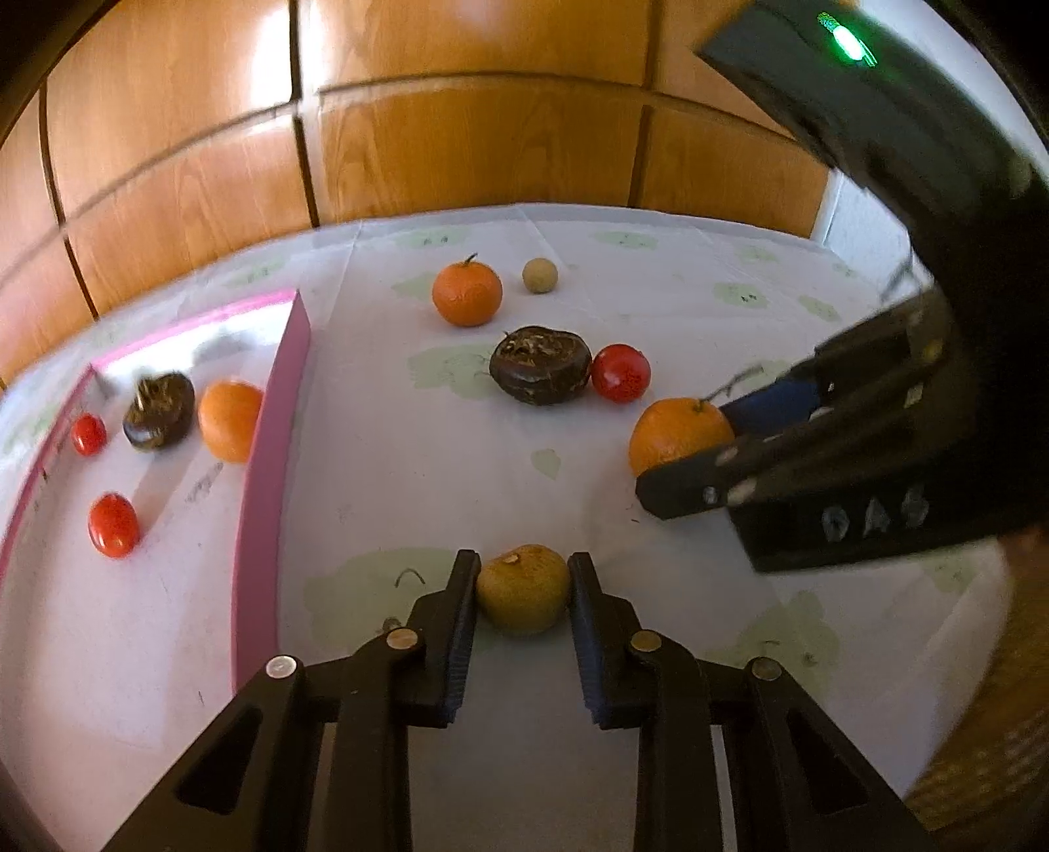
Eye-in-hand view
> If fog creeps into the image from the bottom edge, which of the dark oval fruit at pixel (541,365) or the brownish-yellow fruit at pixel (522,590) is swallowed first?
A: the dark oval fruit
B: the brownish-yellow fruit
B
> In a depth visualization where nearer surfaces are drawn brighter, which would appear darker, the dark oval fruit at pixel (541,365) or the brownish-yellow fruit at pixel (522,590)?
A: the brownish-yellow fruit
B: the dark oval fruit
B
> If the photo were rotated 90 degrees clockwise, which would be further right: the dark oval fruit at pixel (541,365) or the brownish-yellow fruit at pixel (522,590)?
A: the dark oval fruit
B: the brownish-yellow fruit
A
> Flicking between left and right images of a stereo camera here, which would appear to jump more: the brownish-yellow fruit at pixel (522,590) or the dark oval fruit at pixel (541,365)?
A: the dark oval fruit
B: the brownish-yellow fruit
B
